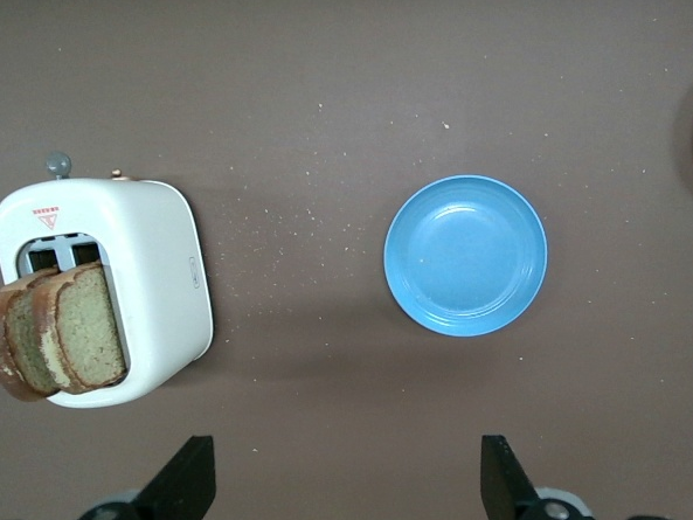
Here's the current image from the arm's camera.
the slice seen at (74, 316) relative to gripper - Left 9.7 inches, then up 0.3 inches, then forward 8.5 inches.
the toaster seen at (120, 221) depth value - 16.5 inches.
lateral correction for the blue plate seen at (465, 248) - Right.
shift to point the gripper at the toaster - Left 9.0 inches, then up 3.5 inches.
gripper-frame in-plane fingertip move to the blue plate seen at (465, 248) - Right 4.7 inches, then up 2.3 inches.
